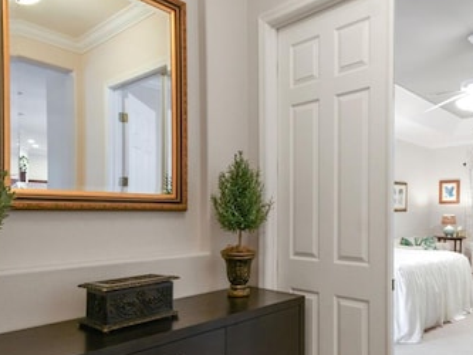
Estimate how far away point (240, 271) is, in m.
2.051
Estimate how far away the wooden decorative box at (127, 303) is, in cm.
150.6
